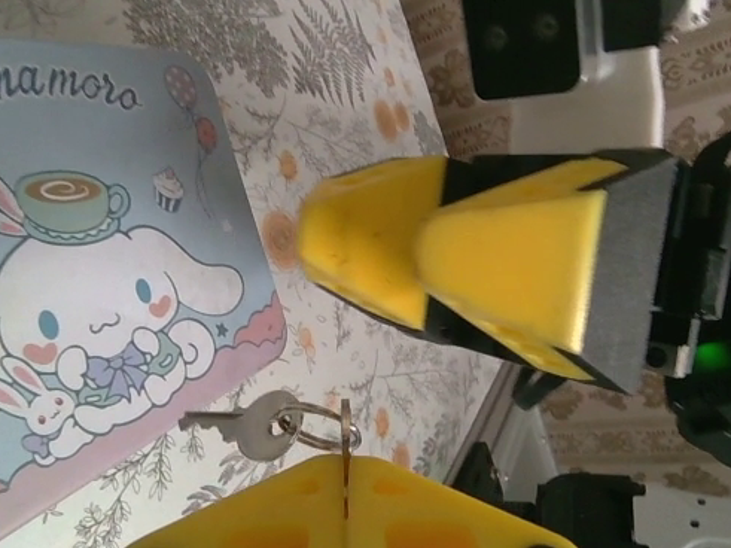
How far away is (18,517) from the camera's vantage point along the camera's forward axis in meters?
0.141

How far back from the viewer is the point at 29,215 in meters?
0.157

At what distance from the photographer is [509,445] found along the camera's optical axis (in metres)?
0.653

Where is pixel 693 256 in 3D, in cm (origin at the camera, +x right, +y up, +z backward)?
(8.9, 0.5, -16.2)

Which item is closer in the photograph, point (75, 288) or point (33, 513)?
point (33, 513)

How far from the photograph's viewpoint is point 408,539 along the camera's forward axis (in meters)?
0.071

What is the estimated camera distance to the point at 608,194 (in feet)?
0.399

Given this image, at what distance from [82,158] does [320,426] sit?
0.245m

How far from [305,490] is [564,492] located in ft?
1.395

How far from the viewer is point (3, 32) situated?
0.778ft

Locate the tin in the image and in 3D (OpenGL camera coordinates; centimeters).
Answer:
[33, 288], at (-9.2, -0.4, -15.5)

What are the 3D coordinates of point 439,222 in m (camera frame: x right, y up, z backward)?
(0.015, 0.011, -0.122)

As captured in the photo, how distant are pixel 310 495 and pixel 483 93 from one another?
0.524ft

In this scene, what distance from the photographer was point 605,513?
0.427 metres

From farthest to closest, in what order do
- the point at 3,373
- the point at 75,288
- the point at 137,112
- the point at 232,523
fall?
the point at 137,112 → the point at 75,288 → the point at 3,373 → the point at 232,523

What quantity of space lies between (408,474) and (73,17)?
0.281 meters

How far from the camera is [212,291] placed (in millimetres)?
213

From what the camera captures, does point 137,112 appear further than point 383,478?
Yes
